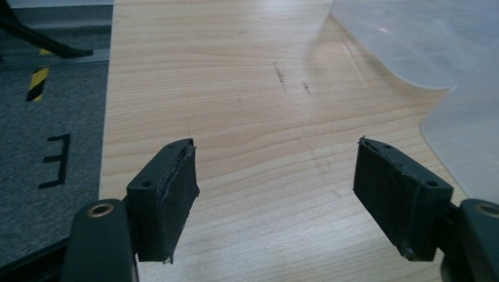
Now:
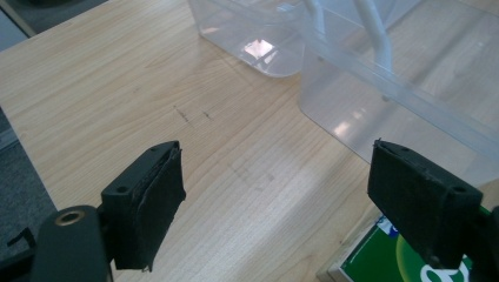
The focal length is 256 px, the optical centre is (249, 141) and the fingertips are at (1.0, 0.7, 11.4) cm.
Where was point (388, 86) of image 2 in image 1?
out of view
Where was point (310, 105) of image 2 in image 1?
[435, 134]
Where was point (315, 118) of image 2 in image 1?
[439, 151]
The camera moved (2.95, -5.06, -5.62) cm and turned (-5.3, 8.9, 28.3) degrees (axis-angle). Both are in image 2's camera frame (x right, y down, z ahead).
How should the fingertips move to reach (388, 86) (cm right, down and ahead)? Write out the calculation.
Match in image 1: out of view, so can't triangulate
Estimated depth ≈ 17.2 cm
Right of the camera = (x - centre x) · depth / focal length = (388 - 249) · 17.2 / 256 = 9.3 cm
Down from the camera = (y - centre y) · depth / focal length = (86 - 141) · 17.2 / 256 = -3.7 cm
Offset = (right, down, depth) - fingertips = (9.3, -3.7, 17.2) - (1.0, 0.7, 11.4) = (8.3, -4.4, 5.8) cm
Between the fingers? no
